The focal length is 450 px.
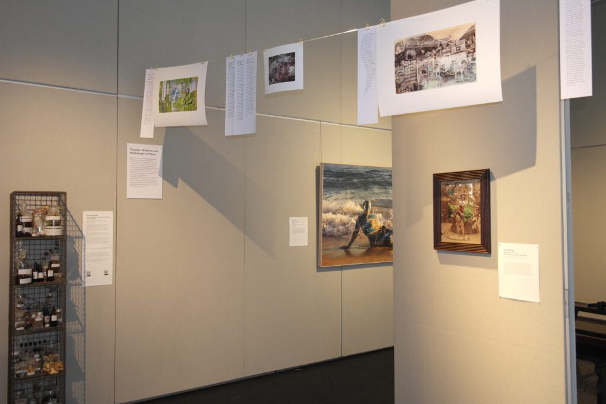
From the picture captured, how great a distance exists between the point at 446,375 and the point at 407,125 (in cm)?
161

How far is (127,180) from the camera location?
163 inches

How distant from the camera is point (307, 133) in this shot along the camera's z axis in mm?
5329

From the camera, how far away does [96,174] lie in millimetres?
3990

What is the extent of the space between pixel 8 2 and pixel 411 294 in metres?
3.87

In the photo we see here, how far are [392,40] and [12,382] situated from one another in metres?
3.67

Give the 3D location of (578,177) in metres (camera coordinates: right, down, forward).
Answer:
(3.46, -0.30, 5.62)

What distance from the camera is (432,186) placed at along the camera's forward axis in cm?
284

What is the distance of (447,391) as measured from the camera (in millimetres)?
2727

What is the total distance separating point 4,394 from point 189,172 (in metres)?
2.38

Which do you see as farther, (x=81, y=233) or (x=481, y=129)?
(x=81, y=233)

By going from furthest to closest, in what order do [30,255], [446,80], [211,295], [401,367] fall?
[211,295], [30,255], [401,367], [446,80]

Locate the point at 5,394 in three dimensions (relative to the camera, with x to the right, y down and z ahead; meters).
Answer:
(-2.36, 1.52, 3.55)

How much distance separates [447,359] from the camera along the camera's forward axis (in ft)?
9.02

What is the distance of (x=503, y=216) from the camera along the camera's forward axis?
2488 millimetres

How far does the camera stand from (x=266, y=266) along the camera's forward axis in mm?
4949

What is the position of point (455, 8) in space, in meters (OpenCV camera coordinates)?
(0.77, -0.97, 2.26)

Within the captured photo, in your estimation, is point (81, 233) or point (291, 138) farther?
point (291, 138)

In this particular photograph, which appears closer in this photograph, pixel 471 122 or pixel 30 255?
pixel 471 122

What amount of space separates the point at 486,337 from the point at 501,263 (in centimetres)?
44

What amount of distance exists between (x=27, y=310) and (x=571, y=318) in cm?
381

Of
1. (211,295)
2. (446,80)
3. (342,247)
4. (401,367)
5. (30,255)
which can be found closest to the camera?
(446,80)

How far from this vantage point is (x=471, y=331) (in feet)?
8.62
